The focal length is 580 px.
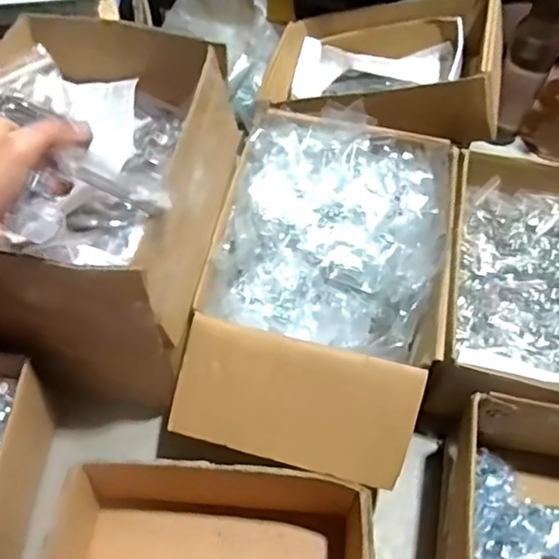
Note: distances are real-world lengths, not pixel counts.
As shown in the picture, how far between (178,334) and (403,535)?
304 millimetres

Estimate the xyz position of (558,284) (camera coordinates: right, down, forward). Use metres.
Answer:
(0.331, 0.006, 0.685)

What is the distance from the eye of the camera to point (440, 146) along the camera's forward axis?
0.718 m

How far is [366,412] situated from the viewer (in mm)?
551

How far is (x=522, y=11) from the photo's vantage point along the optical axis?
2.668 feet

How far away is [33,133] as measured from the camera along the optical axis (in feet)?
1.307

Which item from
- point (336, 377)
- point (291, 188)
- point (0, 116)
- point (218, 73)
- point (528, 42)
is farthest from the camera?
point (528, 42)

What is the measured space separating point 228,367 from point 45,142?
0.844 ft

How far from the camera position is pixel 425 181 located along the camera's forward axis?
686 millimetres

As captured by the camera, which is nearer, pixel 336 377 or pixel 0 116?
pixel 0 116

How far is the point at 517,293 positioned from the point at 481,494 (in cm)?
25.2

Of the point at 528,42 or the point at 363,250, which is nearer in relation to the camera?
the point at 363,250

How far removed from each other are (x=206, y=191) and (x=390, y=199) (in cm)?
21.3

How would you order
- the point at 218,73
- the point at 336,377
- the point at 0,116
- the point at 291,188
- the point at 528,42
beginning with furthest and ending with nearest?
the point at 528,42 → the point at 291,188 → the point at 218,73 → the point at 336,377 → the point at 0,116

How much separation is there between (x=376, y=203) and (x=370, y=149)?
9.2cm

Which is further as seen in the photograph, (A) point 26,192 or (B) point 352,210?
(B) point 352,210

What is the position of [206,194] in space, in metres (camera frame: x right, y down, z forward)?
(-0.074, -0.087, 0.601)

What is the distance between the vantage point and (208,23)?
87.6 cm

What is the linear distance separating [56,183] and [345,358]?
0.296m

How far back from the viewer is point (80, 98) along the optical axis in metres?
0.680

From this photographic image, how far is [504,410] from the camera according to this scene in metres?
0.534

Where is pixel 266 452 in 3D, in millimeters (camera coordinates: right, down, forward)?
(-13, 168, 555)

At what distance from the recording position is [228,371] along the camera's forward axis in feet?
1.810
